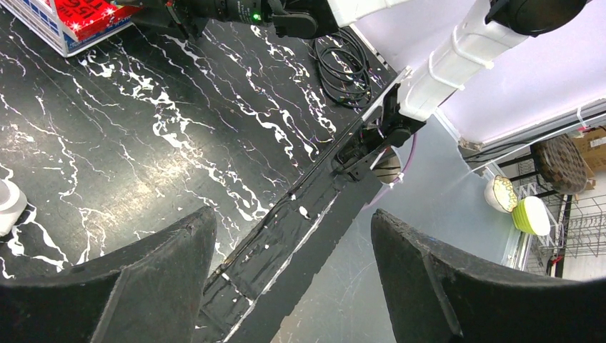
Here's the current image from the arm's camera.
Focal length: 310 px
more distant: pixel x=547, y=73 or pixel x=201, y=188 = Pixel x=547, y=73.
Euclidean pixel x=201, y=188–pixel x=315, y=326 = 27.7 cm.
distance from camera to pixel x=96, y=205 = 39.0 cm.
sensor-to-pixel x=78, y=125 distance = 40.8 cm.
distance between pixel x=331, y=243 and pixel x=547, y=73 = 58.5 cm.
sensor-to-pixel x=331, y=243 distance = 53.9 cm.
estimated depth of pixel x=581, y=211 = 243.3 cm.
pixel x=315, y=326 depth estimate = 48.1 cm.
